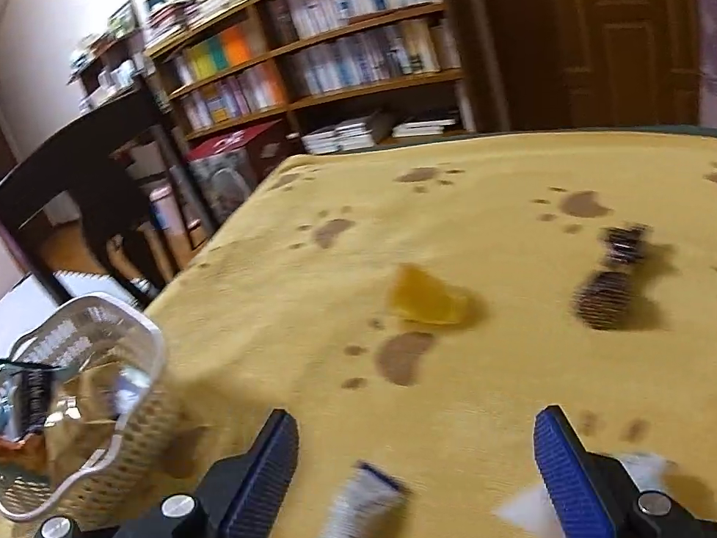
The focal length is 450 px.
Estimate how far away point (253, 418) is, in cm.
26.4
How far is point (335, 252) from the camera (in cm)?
37.6
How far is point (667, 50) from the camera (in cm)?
124.9
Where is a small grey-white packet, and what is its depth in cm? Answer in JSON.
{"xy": [362, 511], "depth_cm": 19.3}
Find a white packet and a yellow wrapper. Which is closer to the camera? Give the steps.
White packet: at (530, 509), depth ~ 15.5 cm
Yellow wrapper: at (431, 302), depth ~ 28.1 cm
Compare the depths: 15.5 < 28.1
Answer: white packet
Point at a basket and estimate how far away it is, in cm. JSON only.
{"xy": [146, 404], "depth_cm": 21.7}
